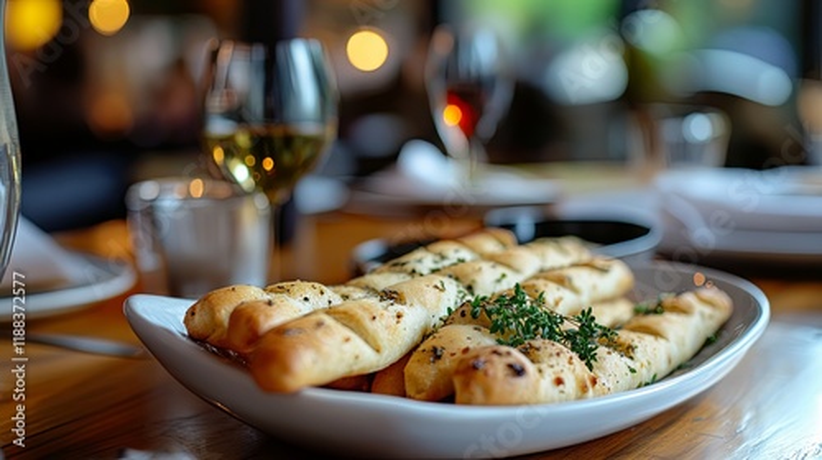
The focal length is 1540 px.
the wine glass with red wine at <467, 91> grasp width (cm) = 6.8
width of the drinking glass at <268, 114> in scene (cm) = 8.1
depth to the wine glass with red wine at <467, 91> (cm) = 125.8
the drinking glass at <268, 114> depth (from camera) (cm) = 93.8
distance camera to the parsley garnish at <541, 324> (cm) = 70.4
